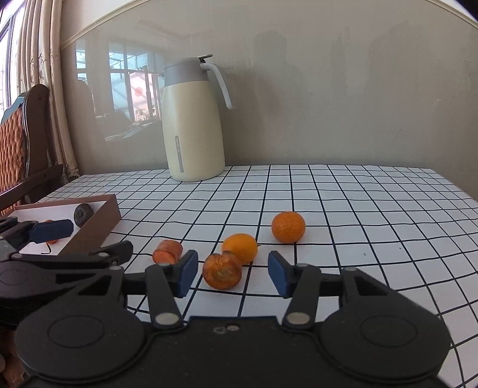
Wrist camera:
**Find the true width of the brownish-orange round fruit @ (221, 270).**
3.6cm

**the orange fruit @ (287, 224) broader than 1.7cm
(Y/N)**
Y

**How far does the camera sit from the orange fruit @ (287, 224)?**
24.3cm

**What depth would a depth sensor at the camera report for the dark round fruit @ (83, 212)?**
31.7cm

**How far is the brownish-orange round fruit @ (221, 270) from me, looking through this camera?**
18.8cm

